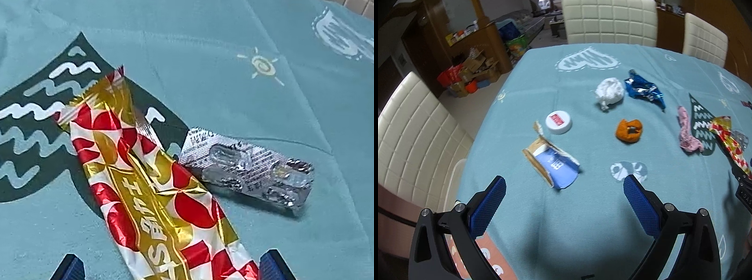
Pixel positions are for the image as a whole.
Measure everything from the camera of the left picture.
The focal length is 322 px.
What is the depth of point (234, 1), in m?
0.35
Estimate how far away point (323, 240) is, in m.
0.17
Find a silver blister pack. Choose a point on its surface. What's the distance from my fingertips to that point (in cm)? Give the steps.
Where the fingertips would meet: pixel (174, 262), depth ~ 12.9 cm
Silver blister pack: pixel (250, 177), depth ~ 16.1 cm
Ahead = object depth - fingertip depth = 16.1 - 12.9 = 3.2 cm
Right of the fingertips ~ 3.9 cm
Down from the fingertips ~ -3.5 cm
Straight-line distance = sqrt(ahead**2 + right**2 + down**2) = sqrt(3.2**2 + 3.9**2 + (-3.5)**2) = 6.1 cm
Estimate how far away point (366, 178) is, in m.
0.22
